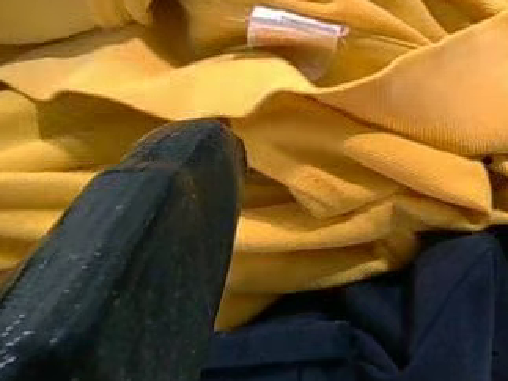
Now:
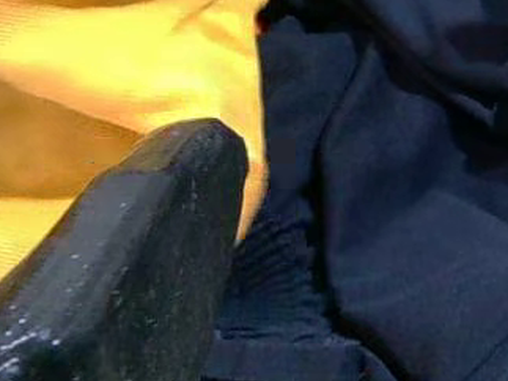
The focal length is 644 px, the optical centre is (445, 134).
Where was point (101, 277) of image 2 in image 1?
on the gripper
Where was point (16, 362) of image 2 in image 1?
on the gripper
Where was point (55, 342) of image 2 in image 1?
on the gripper
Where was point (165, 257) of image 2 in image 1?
on the gripper
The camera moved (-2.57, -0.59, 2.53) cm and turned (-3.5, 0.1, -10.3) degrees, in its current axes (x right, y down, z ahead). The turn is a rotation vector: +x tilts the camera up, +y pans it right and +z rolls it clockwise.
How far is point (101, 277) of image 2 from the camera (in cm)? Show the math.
Match in image 1: it moves with the camera, so can't triangulate
Depth by eye ≈ 6.2 cm
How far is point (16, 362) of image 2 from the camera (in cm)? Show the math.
Match in image 1: it moves with the camera, so can't triangulate
Depth by eye ≈ 5.4 cm
